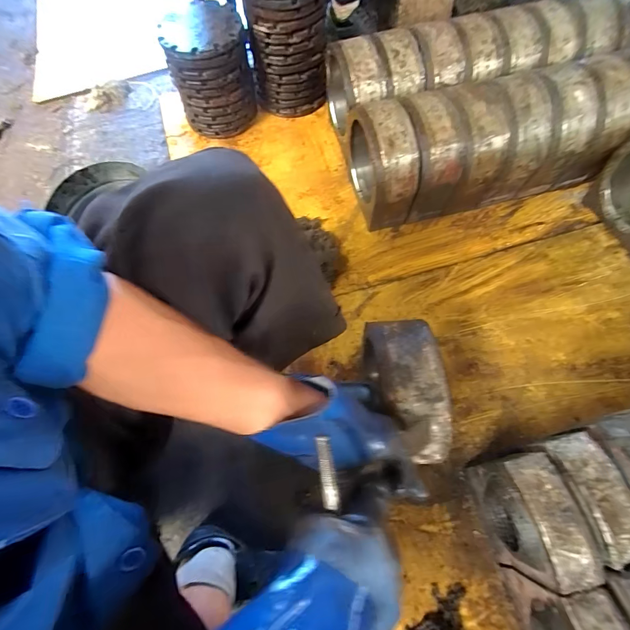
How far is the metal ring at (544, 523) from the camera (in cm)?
53.0
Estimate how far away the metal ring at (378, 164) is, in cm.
79.9
